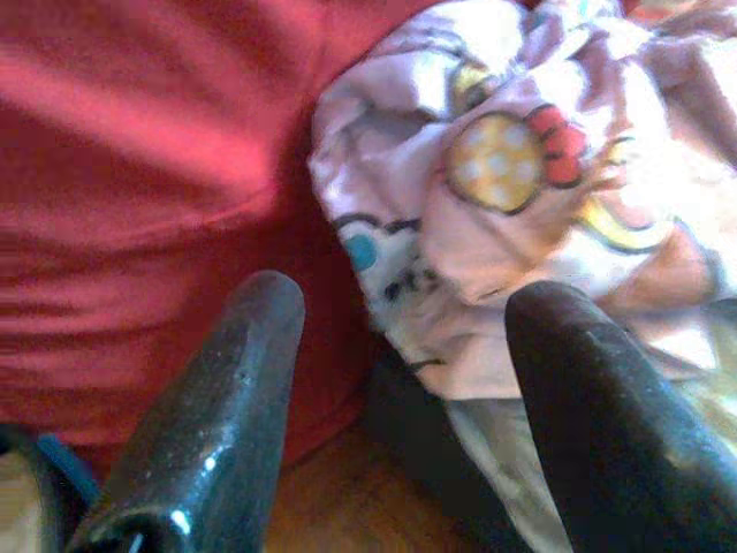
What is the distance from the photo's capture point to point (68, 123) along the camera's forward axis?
0.626ft

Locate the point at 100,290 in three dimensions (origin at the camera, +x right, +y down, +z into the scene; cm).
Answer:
(-17.1, 0.9, 29.2)

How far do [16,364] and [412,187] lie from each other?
286 mm

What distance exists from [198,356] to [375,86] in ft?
0.985

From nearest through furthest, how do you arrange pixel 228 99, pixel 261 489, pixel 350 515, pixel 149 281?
pixel 261 489 → pixel 228 99 → pixel 149 281 → pixel 350 515

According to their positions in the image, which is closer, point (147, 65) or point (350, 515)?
point (147, 65)

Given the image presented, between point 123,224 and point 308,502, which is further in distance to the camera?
point 308,502

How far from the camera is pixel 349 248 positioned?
1.048ft

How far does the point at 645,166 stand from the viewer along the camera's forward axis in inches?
10.29

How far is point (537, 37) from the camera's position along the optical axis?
0.372 metres

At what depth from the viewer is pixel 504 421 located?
0.367 m

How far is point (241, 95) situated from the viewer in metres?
0.264

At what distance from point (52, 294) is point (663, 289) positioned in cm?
35.6

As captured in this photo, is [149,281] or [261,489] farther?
[149,281]

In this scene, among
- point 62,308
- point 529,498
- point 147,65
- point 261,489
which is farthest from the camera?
point 529,498

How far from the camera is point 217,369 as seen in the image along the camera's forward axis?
0.065 metres

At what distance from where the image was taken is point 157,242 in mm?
287

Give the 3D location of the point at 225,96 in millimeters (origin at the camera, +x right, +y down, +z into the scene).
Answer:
(-79, -99, 252)

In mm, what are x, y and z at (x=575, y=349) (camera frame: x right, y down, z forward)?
(33, 12, 74)

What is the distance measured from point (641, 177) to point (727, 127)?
0.324 ft

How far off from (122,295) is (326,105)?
0.195 meters

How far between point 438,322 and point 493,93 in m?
0.169

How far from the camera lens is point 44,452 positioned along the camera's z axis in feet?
1.153
